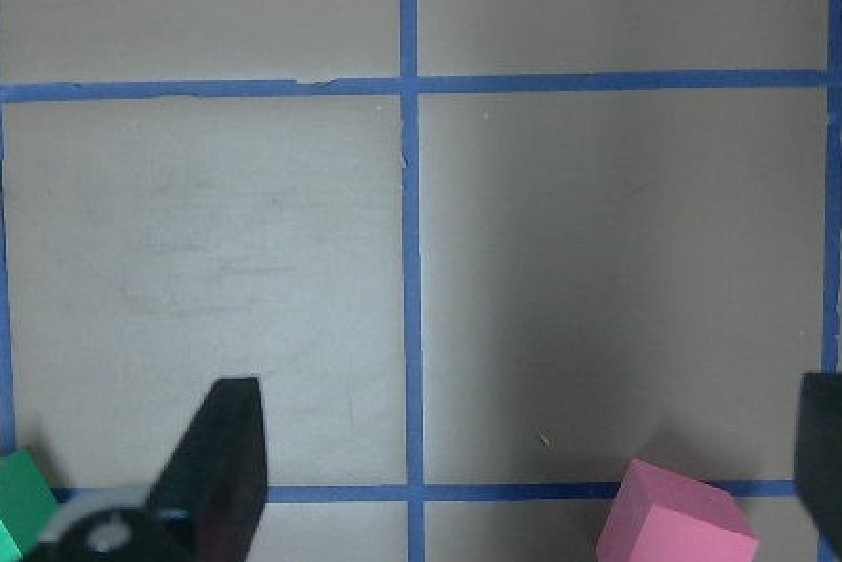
Query: Determine the lateral and vertical displacement of the end effector required to align it with the pink cube at (x=675, y=545) in the gripper's frame.
Options: 9.1 centimetres left and 20.9 centimetres up | 9.1 centimetres left and 20.9 centimetres down | 9.1 centimetres right and 20.9 centimetres down | 9.1 centimetres right and 20.9 centimetres up
Result: 9.1 centimetres right and 20.9 centimetres down
Query: how much further forward from the jaw tips to the pink cube at (x=675, y=545)
Options: 26.6 centimetres | 14.5 centimetres
Result: 26.6 centimetres
